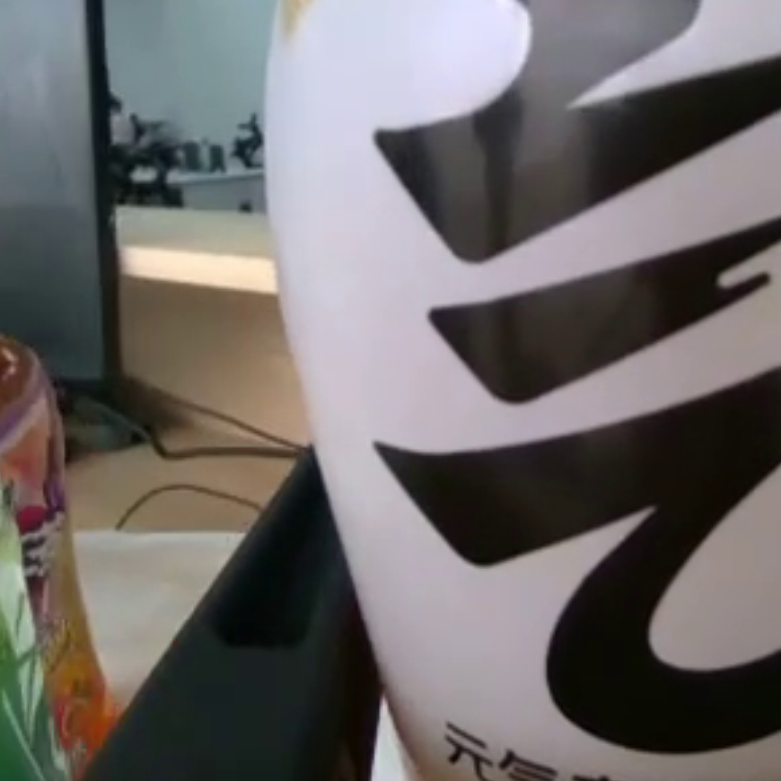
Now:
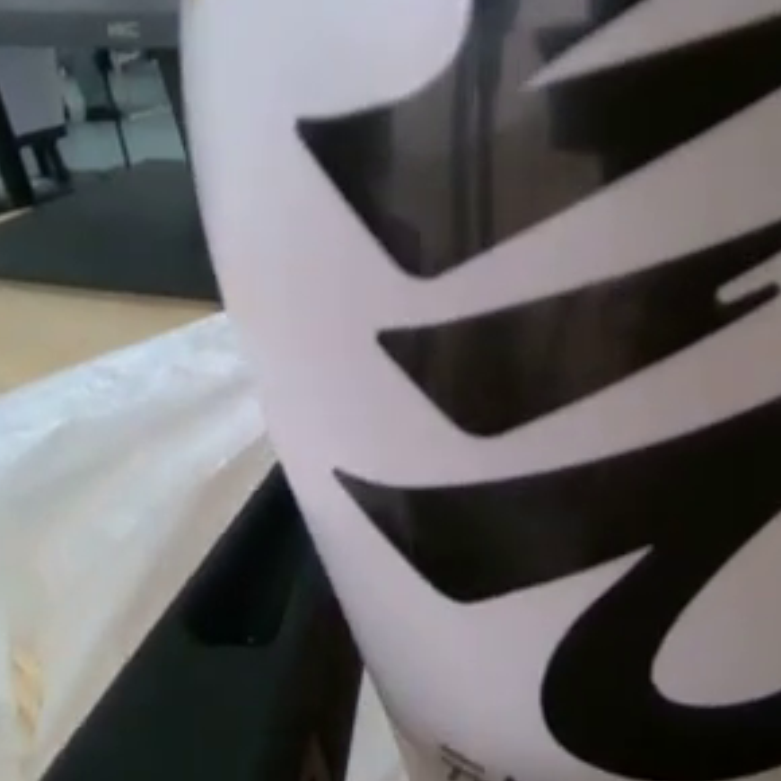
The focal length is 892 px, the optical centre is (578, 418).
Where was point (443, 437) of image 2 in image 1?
moved
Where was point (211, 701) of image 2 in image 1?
on the gripper
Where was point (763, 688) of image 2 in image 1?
moved
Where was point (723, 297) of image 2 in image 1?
moved
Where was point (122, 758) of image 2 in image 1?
on the gripper
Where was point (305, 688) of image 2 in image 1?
on the gripper
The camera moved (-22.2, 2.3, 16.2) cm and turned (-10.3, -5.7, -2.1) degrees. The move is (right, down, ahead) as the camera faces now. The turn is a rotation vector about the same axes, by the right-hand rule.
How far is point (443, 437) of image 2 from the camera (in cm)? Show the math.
Same point in image 1: it moved, so can't triangulate
Estimated depth: about 6.1 cm
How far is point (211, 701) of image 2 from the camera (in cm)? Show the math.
Same point in image 1: it moves with the camera, so can't triangulate
Estimated depth: about 7.4 cm
